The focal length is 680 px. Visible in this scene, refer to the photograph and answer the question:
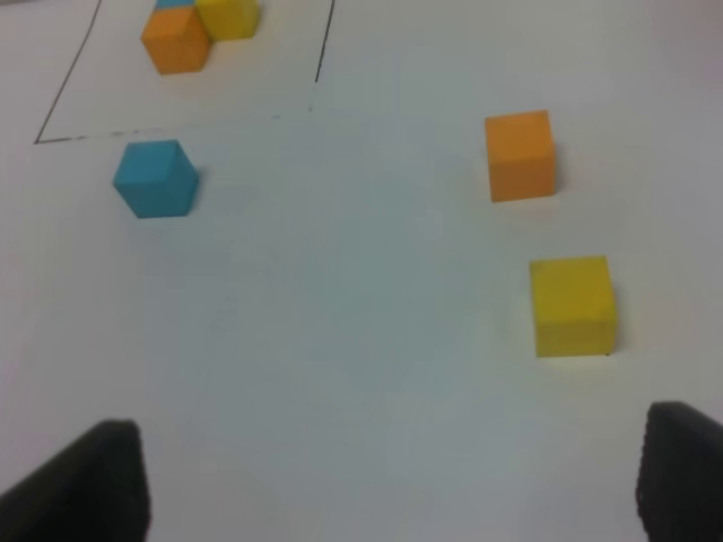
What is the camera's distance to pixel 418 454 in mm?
364

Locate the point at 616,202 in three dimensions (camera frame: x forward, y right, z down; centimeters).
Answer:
(43.6, 16.4, -4.6)

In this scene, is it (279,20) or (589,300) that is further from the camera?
(279,20)

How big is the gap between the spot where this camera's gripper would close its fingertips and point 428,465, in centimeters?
25.2

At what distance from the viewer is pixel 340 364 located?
16.03 inches

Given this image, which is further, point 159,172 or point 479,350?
point 159,172

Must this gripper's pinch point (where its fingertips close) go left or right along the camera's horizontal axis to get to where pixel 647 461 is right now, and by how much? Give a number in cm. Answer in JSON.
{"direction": "right", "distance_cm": 4.4}

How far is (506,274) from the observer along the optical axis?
1.380ft

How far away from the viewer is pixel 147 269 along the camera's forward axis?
1.598 ft

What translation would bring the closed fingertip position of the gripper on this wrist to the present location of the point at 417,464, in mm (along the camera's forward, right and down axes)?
(241, 26, 69)

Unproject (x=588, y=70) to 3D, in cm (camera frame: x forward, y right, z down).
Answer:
(51.6, 17.2, -15.4)

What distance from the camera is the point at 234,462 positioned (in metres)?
0.38

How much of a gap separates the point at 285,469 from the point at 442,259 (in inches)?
6.41

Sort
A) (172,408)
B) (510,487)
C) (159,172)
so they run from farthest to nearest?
(159,172) → (172,408) → (510,487)

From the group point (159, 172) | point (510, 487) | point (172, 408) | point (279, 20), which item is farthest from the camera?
point (279, 20)

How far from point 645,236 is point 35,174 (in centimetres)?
47.9

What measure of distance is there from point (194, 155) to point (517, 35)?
0.28 metres

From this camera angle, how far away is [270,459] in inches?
14.97

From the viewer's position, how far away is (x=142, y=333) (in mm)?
453

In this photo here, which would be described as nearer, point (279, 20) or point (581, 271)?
point (581, 271)

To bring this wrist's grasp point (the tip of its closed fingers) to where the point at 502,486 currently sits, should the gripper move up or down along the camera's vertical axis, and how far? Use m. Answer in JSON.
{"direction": "down", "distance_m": 0.076}

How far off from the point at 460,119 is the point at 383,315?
0.591 feet

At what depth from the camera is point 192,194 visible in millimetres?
520

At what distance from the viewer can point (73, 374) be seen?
1.458ft

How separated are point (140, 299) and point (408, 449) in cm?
22.0

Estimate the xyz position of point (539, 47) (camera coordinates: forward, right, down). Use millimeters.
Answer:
(542, 143, -180)

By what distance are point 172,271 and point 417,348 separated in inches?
7.44
